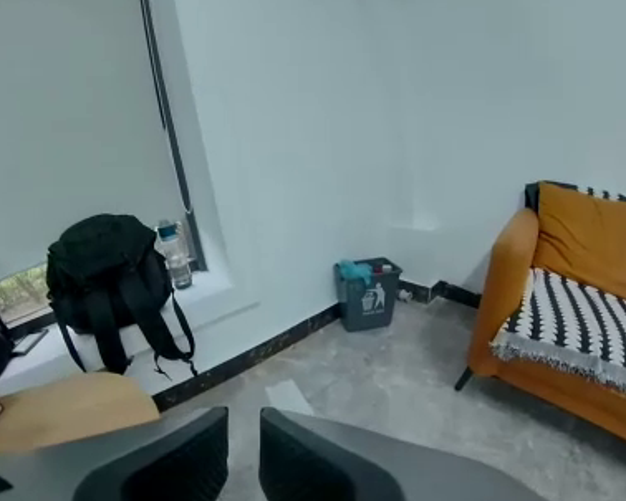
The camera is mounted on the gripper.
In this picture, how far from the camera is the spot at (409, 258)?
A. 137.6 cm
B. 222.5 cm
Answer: A
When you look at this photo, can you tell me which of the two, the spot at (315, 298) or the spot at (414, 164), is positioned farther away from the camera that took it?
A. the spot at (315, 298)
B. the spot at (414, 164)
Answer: B
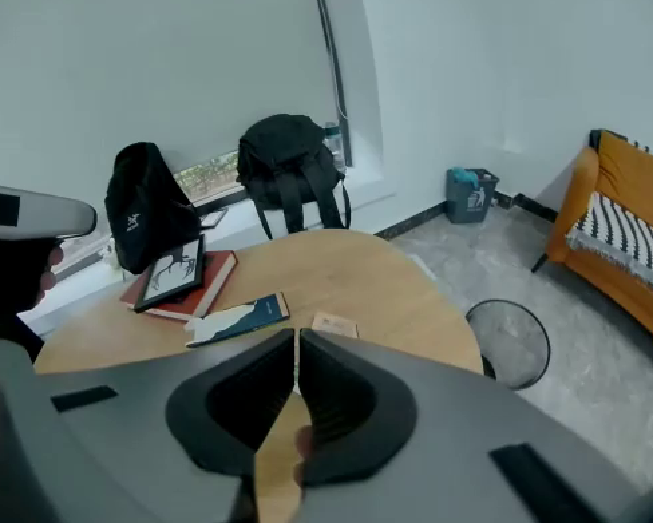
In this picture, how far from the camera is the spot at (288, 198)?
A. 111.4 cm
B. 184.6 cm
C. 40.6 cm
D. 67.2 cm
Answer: D
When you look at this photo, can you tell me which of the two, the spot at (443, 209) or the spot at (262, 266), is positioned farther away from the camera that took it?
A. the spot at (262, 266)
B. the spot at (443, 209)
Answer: B
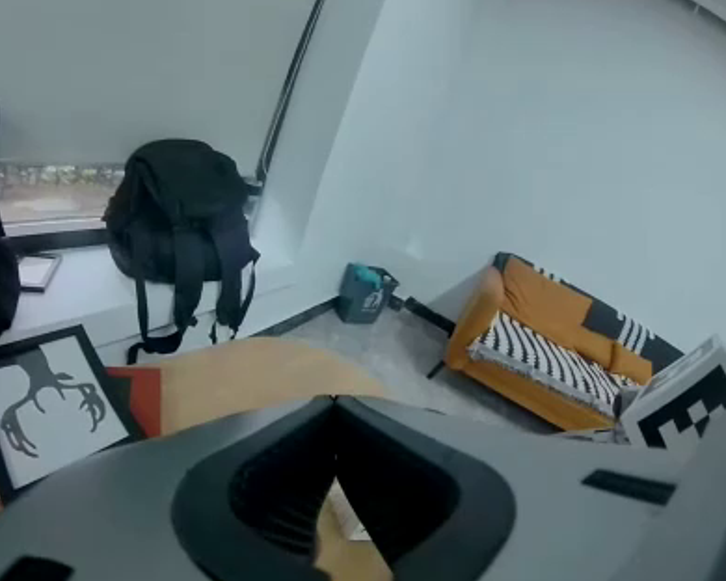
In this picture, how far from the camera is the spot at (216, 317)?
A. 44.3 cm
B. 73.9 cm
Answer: B
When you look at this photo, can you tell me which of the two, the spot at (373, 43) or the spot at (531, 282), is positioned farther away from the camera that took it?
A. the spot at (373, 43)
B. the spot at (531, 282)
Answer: B
